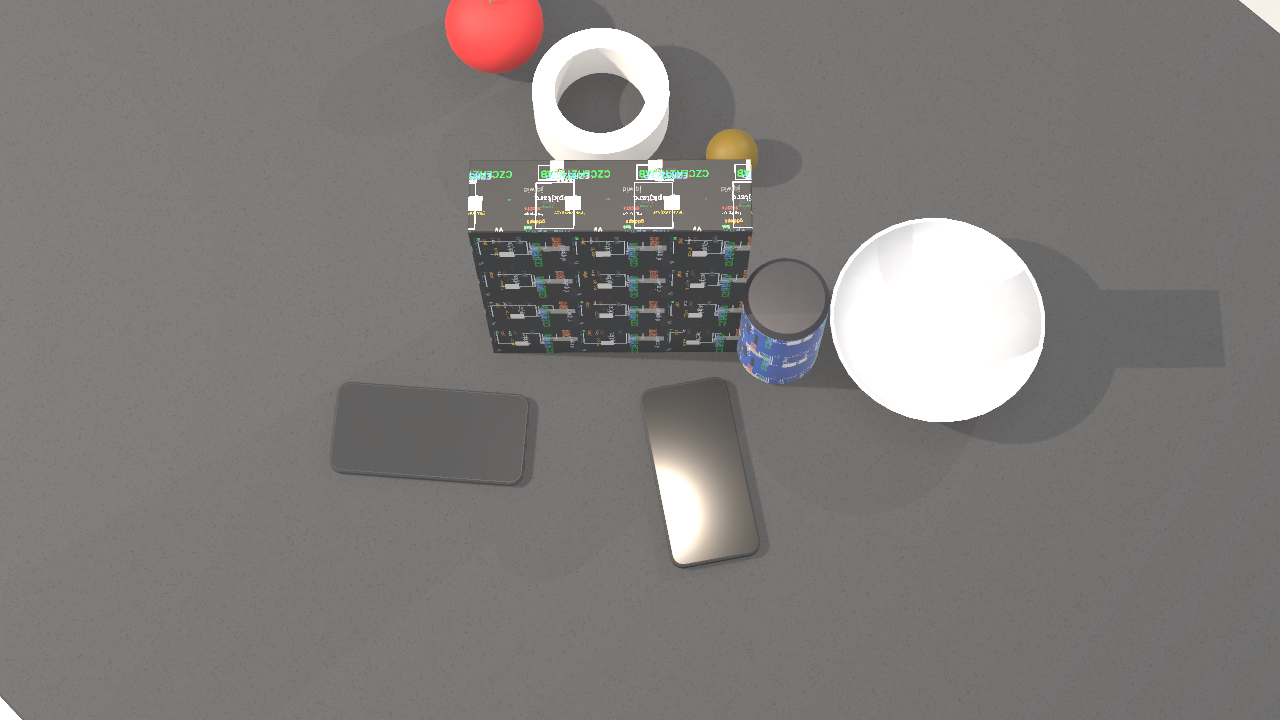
Between the can at (782, 320) and point (568, 77), the distance is 0.32 meters.
Measured from the camera, the phone at (429, 434) is 1.73 meters away.
distance from the phone at (429, 434) to point (864, 501) is roughly 0.35 meters
The depth at point (568, 77) is 1.81 meters.
Relative to the camera, the can at (782, 320) sits at a depth of 1.64 meters.
